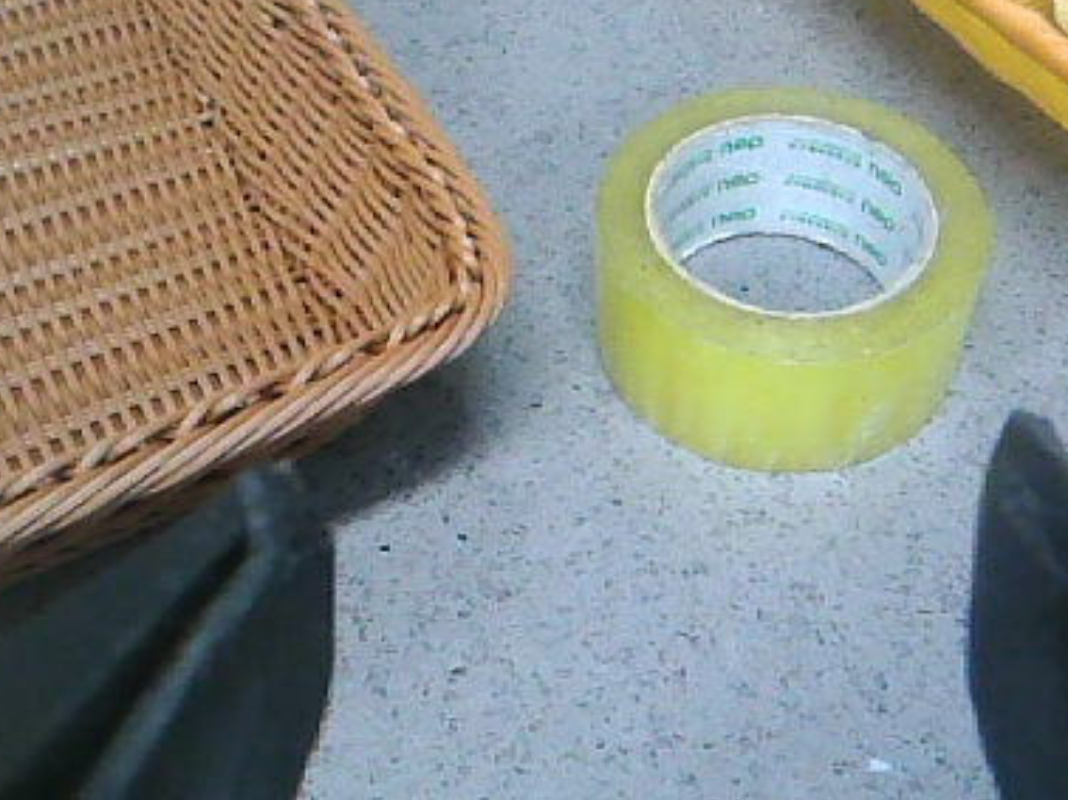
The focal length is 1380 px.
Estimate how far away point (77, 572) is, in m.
0.346
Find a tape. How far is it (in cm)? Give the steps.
Location: (758, 388)
Edges: (597, 279), (981, 279)
Size in pixels = 981 - 597 = 384 px
Physical size: about 10.2 cm
Distance = focal length * physical size / size in pixels = 1380 * 10.2 / 384 = 36.7 cm
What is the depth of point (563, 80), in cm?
49.5
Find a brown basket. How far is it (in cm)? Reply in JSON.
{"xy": [131, 224], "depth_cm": 41.4}
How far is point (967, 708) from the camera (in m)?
0.335
